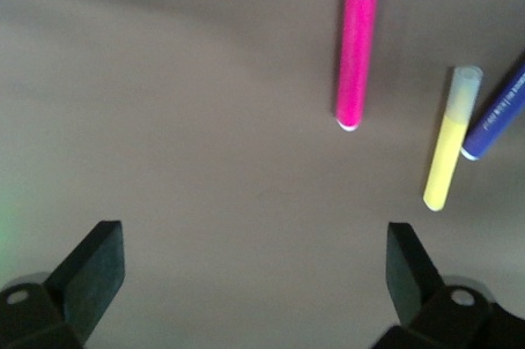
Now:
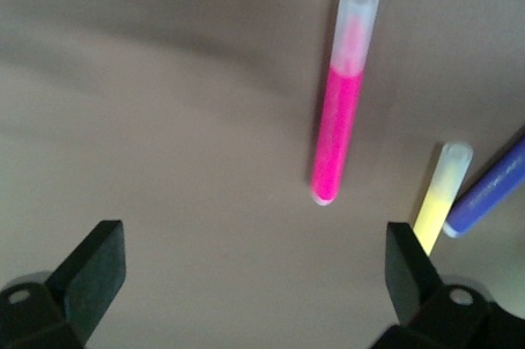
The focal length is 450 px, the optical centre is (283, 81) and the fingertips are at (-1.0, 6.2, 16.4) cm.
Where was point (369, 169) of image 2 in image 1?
[389, 92]
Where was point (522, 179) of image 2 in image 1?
out of view
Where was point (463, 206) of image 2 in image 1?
[478, 128]
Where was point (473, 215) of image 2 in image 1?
[488, 137]
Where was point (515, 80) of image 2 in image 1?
out of view
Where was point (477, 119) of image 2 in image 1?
[485, 37]
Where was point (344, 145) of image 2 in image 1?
[364, 68]
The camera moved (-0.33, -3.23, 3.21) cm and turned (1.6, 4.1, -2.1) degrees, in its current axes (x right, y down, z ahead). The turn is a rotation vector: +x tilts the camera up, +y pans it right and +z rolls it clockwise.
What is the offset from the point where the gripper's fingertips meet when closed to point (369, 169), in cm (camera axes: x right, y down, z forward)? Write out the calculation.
Same point in image 1: (389, 92)
Lens distortion: small
With the camera's turn undone = (389, 92) rotated by (-1.6, -4.1, 2.1) degrees = (355, 108)
Disparity in y = 108 - 169 = -61 px
Pixels from centre = 108 - 81 = 27 px
Depth = (focal length * move down - pixels from centre * move ahead) / disparity = (450 * (-3.23) - 27 * 3.21) / (-61) = (-1453.5 - 86.67) / (-61) = -1540.17 / (-61) = 25.2 cm
Right of the camera = (x - centre x) * depth / focal length = (369 - 283) * 25.2 / 450 = 4.8 cm
Down from the camera = (y - centre y) * depth / focal length = (169 - 81) * 25.2 / 450 = 4.9 cm
From the fingertips = (right, down, depth) - fingertips = (4.8, 4.9, 25.2) - (-1.0, 6.2, 16.4) = (5.8, -1.3, 8.8) cm
Is that point where the fingertips would close? no
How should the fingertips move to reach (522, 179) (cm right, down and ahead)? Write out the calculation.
Same point in image 1: out of view, so can't triangulate
Estimated depth: about 23.9 cm
Right of the camera = (x - centre x) * depth / focal length = (522 - 283) * 23.9 / 450 = 12.7 cm
Down from the camera = (y - centre y) * depth / focal length = (179 - 81) * 23.9 / 450 = 5.2 cm
From the fingertips = (right, down, depth) - fingertips = (12.7, 5.2, 23.9) - (-1.0, 6.2, 16.4) = (13.7, -1.0, 7.5) cm
Is that point where the fingertips would close? no
